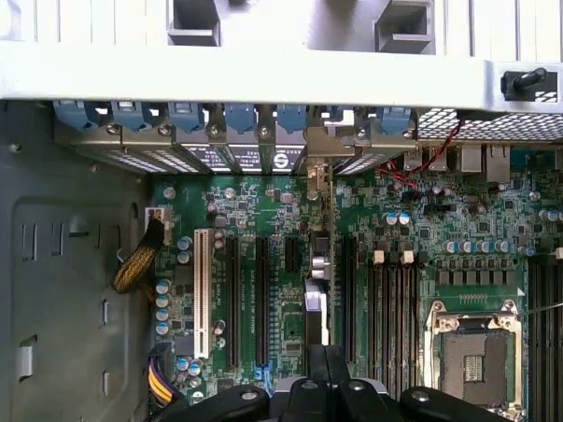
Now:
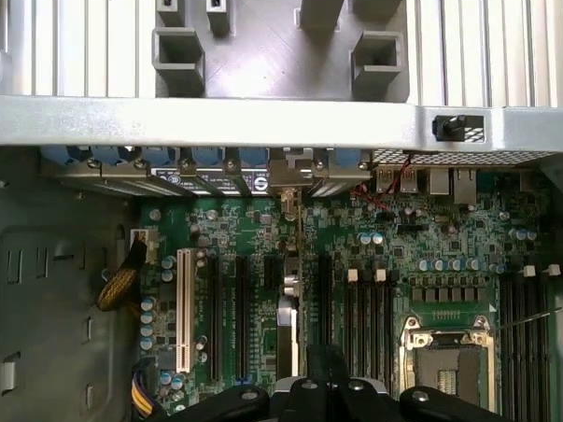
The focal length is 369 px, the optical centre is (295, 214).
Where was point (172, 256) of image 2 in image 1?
[188, 236]
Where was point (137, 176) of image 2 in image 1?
[161, 144]
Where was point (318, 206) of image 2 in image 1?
[342, 185]
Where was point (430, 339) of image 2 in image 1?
[457, 323]
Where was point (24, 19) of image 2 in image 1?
out of view
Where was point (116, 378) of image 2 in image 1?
[131, 364]
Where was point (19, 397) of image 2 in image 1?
[35, 383]
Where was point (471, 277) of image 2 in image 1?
[500, 260]
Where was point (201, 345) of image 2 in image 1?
[219, 330]
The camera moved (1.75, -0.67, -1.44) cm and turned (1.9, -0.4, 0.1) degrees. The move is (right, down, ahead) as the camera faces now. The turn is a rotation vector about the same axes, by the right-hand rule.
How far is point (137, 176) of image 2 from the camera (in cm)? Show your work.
Match in image 1: (161, 144)
Lens distortion: small
Corrected for the turn = (161, 144) rotated by (-1.9, 0.4, -0.1) degrees = (165, 157)
Shift in x = 165 - 137 = 28 px
Pixels from centre = 165 - 295 = -130 px
Depth = (focal length * move right - pixels from centre * move ahead) / shift = (369 * 1.75 - (-130) * (-1.44)) / 28 = (645.75 - 187.2) / 28 = 458.55 / 28 = 16.4 cm
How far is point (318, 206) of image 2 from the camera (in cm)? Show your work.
Match in image 1: (342, 185)
Lens distortion: small
Corrected for the turn = (342, 185) rotated by (-1.9, 0.4, -0.1) degrees = (344, 197)
Shift in x = 344 - 318 = 26 px
Pixels from centre = 344 - 295 = 49 px
Depth = (focal length * move right - pixels from centre * move ahead) / shift = (369 * 1.75 - 49 * (-1.44)) / 26 = (645.75 - (-70.56)) / 26 = 716.31 / 26 = 27.6 cm
